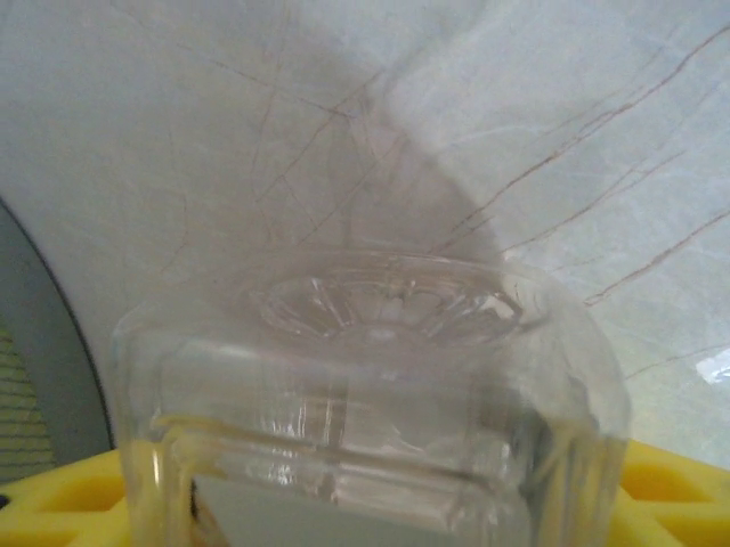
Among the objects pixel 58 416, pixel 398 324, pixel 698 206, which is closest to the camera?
pixel 698 206

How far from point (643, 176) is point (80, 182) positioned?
0.128 m

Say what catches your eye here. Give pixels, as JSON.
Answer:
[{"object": "clear bottle", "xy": [365, 342]}]

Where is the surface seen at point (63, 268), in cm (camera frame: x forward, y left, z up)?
(12.4, 8.3, 0.2)

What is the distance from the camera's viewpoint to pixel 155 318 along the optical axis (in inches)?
4.67

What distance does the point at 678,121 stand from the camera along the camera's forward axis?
7.4 centimetres

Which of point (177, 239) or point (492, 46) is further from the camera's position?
point (177, 239)

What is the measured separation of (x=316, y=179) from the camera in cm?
9.6

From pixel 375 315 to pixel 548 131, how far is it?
0.050 m

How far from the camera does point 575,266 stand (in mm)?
84

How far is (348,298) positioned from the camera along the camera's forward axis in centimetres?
10.0

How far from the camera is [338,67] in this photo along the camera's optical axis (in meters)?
0.089

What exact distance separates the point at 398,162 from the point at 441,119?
1.2 cm

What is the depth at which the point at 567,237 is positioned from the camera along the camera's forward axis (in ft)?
0.272

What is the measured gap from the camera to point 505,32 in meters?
0.079

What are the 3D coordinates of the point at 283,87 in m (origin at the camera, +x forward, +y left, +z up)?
(0.093, 0.016, 0.039)

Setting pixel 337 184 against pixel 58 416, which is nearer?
pixel 337 184

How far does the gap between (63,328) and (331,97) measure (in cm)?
9.8
